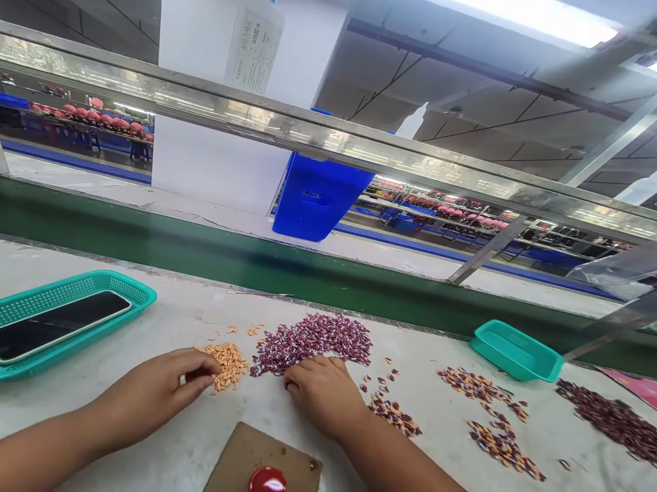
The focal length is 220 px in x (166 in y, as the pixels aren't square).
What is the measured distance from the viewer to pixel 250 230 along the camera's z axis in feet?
2.954

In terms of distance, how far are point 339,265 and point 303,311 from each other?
409 mm

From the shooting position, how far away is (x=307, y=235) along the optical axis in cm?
103.8

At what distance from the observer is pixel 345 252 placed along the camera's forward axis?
42.17 inches

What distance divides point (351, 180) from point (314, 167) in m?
0.160

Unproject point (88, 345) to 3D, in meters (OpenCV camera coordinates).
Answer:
(-0.361, 0.202, 0.258)

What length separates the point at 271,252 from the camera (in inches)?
31.54

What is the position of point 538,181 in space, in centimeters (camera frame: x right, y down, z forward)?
(36.4, -15.2, 48.3)

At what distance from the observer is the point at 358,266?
98.4 cm

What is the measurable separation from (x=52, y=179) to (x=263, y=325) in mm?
1170

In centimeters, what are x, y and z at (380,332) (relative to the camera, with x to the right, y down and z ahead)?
(12.2, 28.3, 57.9)

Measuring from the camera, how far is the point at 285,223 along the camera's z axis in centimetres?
98.3

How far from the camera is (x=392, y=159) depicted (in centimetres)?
576.3

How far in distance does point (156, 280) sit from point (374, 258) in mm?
935

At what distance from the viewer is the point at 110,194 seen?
73.4 centimetres

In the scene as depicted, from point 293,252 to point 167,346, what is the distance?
599 millimetres

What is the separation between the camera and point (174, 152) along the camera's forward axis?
0.988 metres
